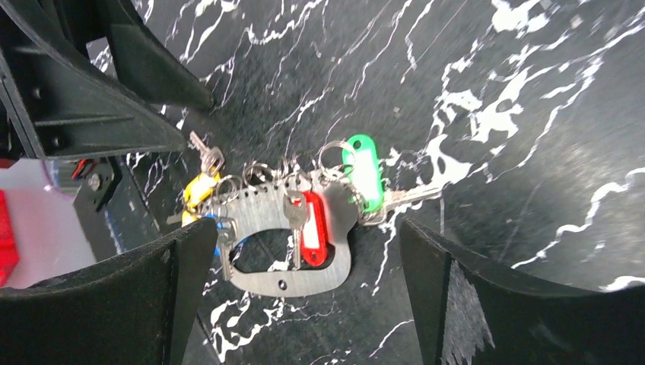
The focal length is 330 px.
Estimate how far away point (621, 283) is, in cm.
14.3
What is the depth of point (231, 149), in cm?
27.3
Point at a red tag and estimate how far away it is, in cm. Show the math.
Location: (314, 228)
Opposite edges: (313, 193), (313, 265)
Apparent size = 265 − 193 = 72 px
Real size ≈ 4.8 cm
Depth = focal length × real size / apparent size = 330 × 4.8 / 72 = 22.0 cm
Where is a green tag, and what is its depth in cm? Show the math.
Location: (366, 172)
Opposite edges: (355, 135), (370, 211)
Apparent size = √((370 − 355)² + (211 − 135)²) = 77 px
Real size ≈ 4.9 cm
Depth = focal length × real size / apparent size = 330 × 4.9 / 77 = 21.0 cm
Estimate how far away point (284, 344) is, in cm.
24.1
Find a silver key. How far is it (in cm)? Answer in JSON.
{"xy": [211, 156], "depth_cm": 28.3}
